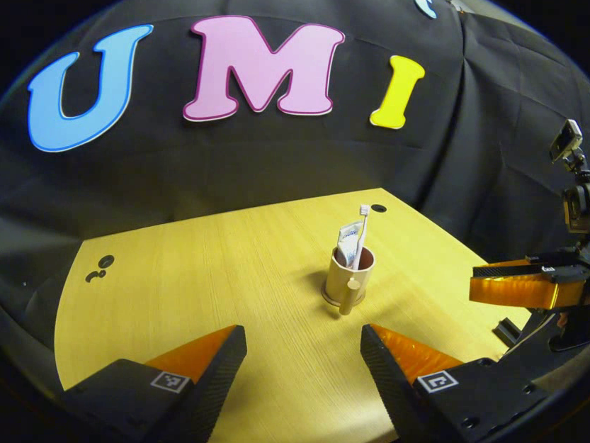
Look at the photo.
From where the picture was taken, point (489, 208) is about 697 millimeters away.
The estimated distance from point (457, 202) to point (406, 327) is 740 millimeters.
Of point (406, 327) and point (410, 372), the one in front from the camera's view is point (410, 372).
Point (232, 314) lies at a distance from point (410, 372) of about 344 millimeters.
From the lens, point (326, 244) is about 542 millimeters away.
